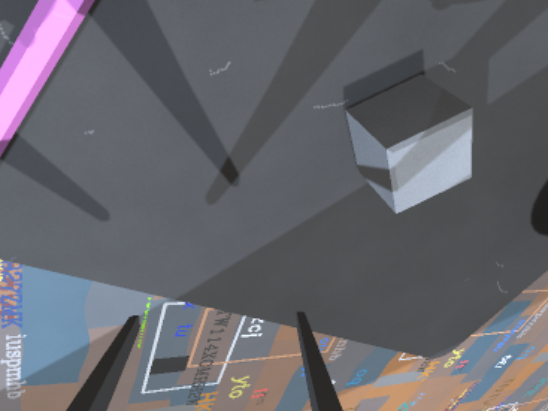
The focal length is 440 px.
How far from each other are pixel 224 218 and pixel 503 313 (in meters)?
0.219

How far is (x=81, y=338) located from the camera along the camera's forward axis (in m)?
0.171

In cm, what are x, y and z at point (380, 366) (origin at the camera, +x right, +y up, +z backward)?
(6.5, -9.9, -27.6)

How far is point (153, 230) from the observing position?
0.149 m

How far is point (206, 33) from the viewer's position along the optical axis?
4.53 inches

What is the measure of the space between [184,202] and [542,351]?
33.8 centimetres

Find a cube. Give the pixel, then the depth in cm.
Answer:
(412, 141), 12.6 cm

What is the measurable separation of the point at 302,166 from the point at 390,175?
33mm

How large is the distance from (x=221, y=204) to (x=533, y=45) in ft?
0.402

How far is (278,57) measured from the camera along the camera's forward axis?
12.6 centimetres

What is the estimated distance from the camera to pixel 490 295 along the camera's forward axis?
0.263 meters

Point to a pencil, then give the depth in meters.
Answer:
[9, 97], 0.099 meters

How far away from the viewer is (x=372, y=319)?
23.4cm

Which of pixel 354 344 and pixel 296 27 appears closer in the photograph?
pixel 296 27

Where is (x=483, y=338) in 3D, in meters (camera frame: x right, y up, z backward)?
(0.139, -0.088, -0.301)

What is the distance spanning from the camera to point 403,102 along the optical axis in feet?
0.454

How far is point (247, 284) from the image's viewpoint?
0.183m
